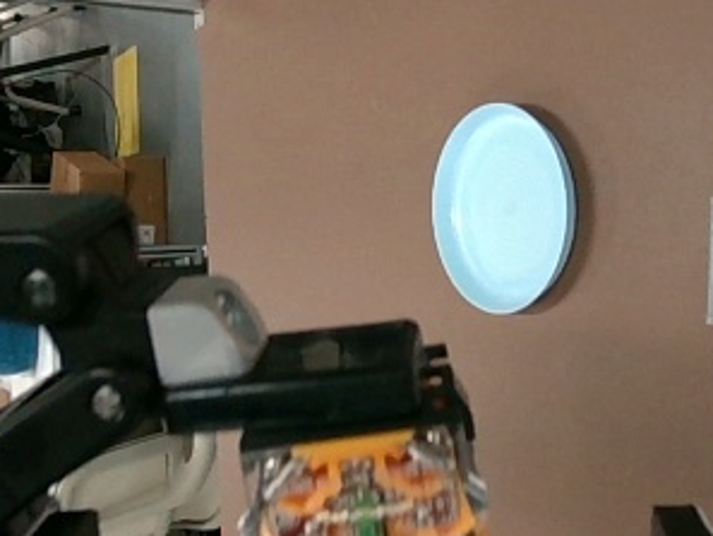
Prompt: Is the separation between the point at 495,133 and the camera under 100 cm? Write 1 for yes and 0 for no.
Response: 1

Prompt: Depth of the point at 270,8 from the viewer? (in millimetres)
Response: About 1221 mm.

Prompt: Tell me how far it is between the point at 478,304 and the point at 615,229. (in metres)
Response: About 0.165 m.

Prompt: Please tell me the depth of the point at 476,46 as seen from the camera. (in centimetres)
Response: About 85.3 cm.

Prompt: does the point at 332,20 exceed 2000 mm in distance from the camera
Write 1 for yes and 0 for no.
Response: 0

